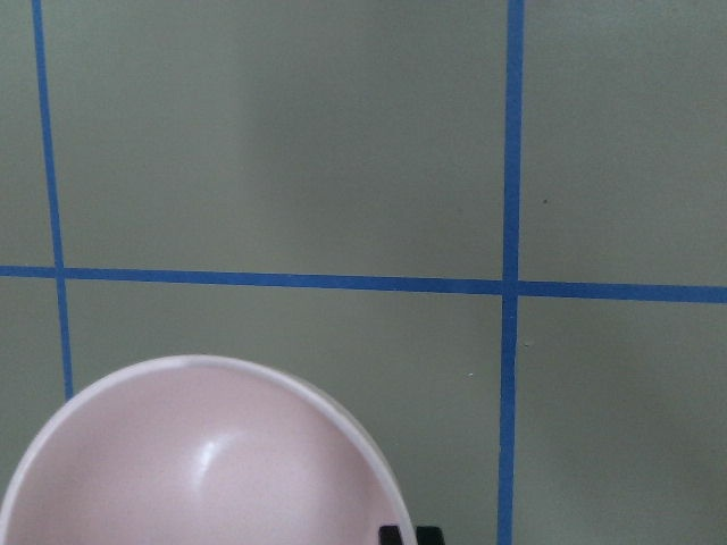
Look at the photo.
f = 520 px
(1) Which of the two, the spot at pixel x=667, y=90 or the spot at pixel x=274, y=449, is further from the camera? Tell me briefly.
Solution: Farther: the spot at pixel x=667, y=90
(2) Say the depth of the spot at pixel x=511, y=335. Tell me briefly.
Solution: Approximately 0.355 m.
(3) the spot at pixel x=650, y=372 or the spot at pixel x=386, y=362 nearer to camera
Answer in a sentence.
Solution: The spot at pixel x=650, y=372 is closest.
